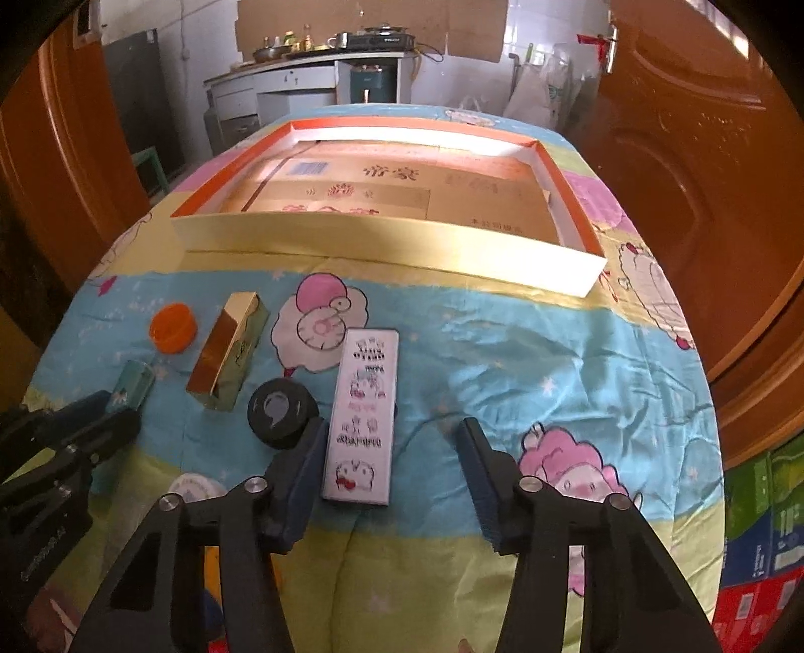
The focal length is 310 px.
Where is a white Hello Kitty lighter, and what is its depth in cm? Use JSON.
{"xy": [361, 425], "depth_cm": 11.6}
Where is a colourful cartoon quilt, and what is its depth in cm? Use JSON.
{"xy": [593, 389], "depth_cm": 13.5}
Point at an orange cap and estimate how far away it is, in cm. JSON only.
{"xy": [174, 327], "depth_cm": 14.7}
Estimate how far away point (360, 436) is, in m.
0.113
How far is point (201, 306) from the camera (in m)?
0.164
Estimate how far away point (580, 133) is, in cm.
102.0
